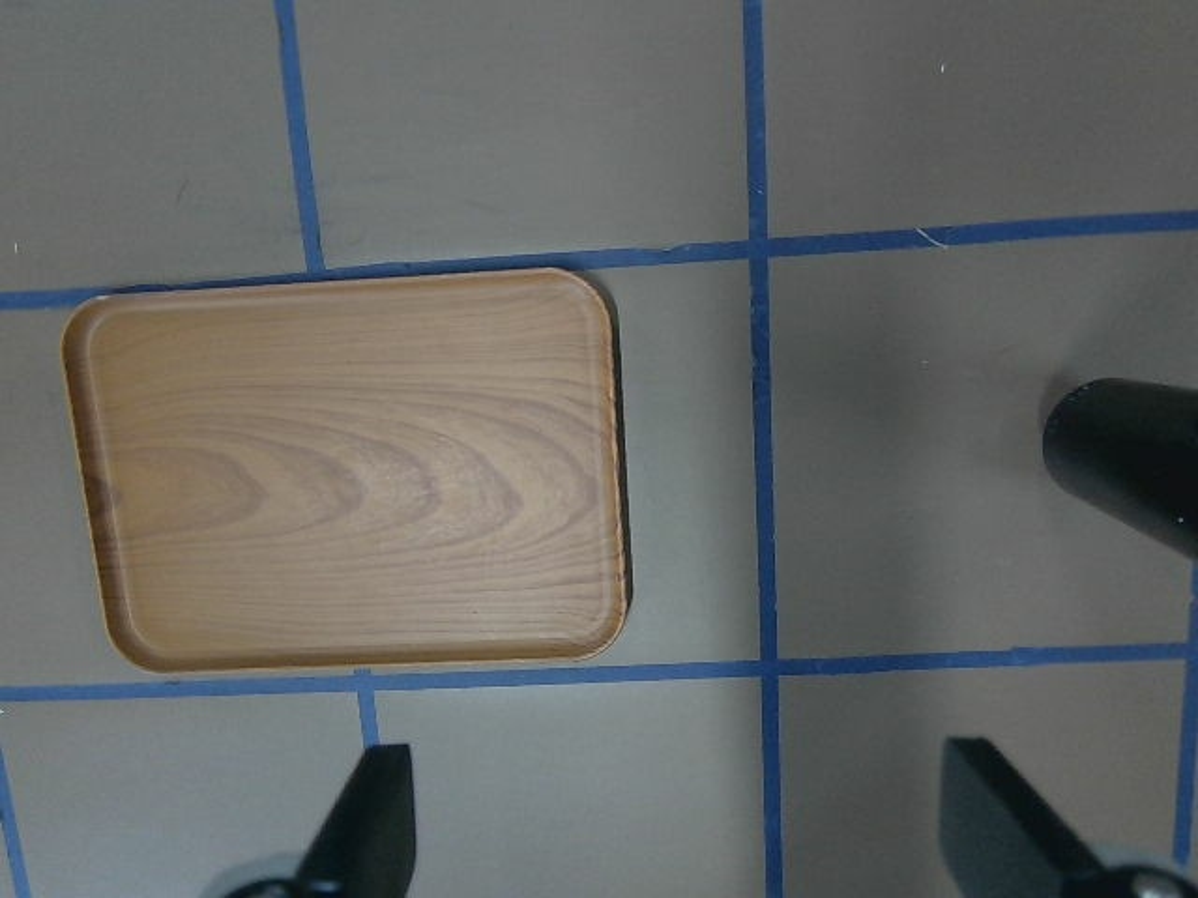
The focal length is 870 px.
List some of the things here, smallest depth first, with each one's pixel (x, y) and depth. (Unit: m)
- black cylinder: [1127, 449], 0.374 m
- brown wooden tray: [418, 468], 0.497 m

